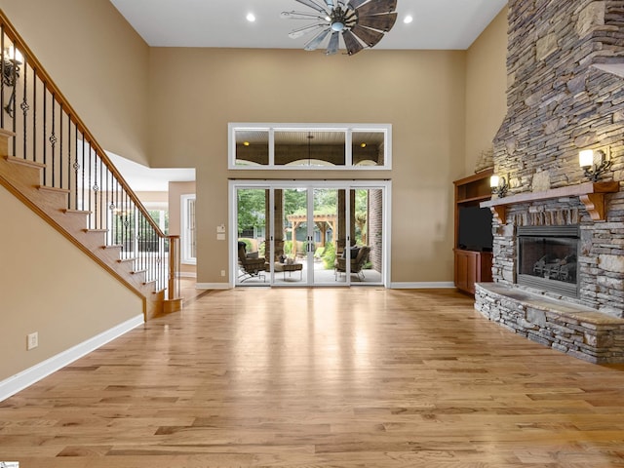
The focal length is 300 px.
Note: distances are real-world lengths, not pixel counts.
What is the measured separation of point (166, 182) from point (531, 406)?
9.21m

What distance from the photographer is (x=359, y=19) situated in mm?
3961

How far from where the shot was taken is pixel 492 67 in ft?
19.6

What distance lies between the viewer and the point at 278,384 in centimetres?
261

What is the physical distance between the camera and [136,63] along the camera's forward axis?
6359 millimetres

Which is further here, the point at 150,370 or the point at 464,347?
the point at 464,347

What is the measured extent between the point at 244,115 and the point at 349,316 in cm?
502

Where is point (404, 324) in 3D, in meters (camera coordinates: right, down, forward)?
(1.30, 1.27, 4.29)

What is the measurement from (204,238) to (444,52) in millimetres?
6918

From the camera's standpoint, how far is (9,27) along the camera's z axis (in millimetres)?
2623

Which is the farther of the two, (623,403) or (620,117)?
(620,117)

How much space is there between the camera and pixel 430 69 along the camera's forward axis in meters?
6.93

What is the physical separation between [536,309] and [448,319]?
45.9 inches

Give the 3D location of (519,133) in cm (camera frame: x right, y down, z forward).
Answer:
(321, -156, 471)

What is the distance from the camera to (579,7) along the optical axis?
11.8 feet

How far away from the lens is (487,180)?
245 inches

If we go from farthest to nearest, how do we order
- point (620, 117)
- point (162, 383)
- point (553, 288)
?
point (553, 288) → point (620, 117) → point (162, 383)

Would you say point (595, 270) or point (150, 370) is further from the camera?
point (595, 270)

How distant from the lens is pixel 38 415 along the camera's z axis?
2172 millimetres

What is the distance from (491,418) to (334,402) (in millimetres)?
1108

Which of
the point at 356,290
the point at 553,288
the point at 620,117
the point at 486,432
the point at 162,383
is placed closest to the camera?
the point at 486,432

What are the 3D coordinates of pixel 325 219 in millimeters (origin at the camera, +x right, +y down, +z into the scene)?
(307, -330, 7098)

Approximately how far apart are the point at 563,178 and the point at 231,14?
20.4 ft
